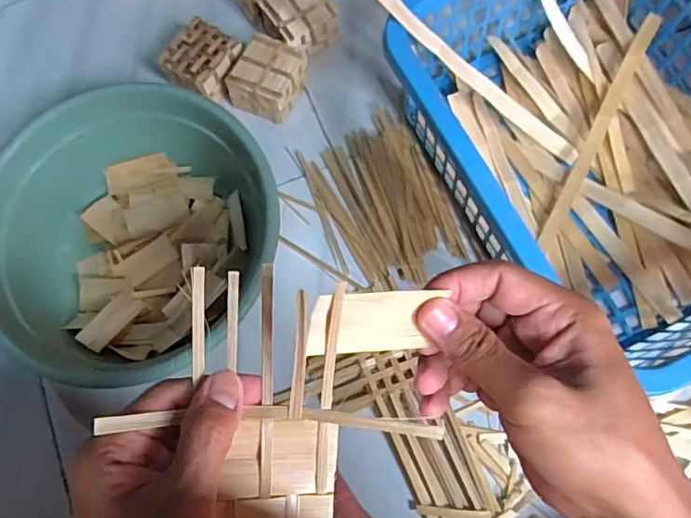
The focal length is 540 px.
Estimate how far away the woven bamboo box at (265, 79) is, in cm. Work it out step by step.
Endpoints: (279, 41), (250, 113)
True size ≈ 9.2 cm
Size in pixels = √((279 - 250)² + (113 - 41)²) = 78 px
Depth = focal length · true size / size in pixels = 540 · 9.2 / 78 = 63.7 cm
